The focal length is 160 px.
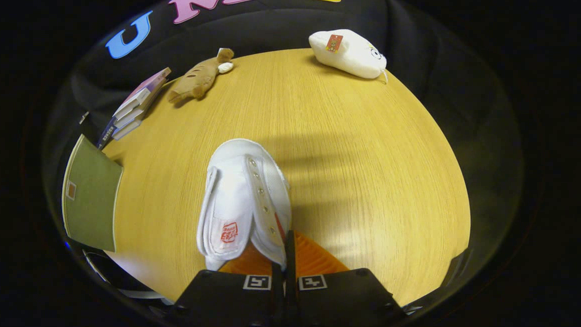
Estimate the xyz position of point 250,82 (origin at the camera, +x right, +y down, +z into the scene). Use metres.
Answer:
(-0.096, -0.226, 0.346)

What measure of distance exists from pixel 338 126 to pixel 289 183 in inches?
4.99

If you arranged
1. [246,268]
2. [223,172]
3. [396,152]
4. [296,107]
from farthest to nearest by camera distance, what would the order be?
[296,107], [396,152], [223,172], [246,268]

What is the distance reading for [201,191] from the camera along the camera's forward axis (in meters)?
0.202

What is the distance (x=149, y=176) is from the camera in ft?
0.759

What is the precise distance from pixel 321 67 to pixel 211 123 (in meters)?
0.318

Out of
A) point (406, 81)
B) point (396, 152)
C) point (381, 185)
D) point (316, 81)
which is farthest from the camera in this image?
point (406, 81)

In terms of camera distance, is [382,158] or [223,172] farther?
[382,158]

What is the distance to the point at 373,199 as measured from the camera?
0.571ft

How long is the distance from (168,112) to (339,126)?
0.439 meters

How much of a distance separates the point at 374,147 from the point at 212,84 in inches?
17.59

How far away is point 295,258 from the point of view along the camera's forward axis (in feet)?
0.307

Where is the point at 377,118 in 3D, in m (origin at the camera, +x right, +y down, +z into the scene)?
(0.147, -0.087, 0.241)

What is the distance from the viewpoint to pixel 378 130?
0.228 meters

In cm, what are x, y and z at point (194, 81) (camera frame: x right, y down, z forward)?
(-23.6, -23.8, 31.0)

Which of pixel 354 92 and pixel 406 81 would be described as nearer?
pixel 354 92

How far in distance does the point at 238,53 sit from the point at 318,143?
629 millimetres

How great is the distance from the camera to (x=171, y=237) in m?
0.167

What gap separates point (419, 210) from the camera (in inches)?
6.15

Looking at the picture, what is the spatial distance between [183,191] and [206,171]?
51mm

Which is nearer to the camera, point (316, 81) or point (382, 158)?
point (382, 158)

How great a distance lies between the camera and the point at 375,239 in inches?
5.86

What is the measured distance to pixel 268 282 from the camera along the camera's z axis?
0.060 metres
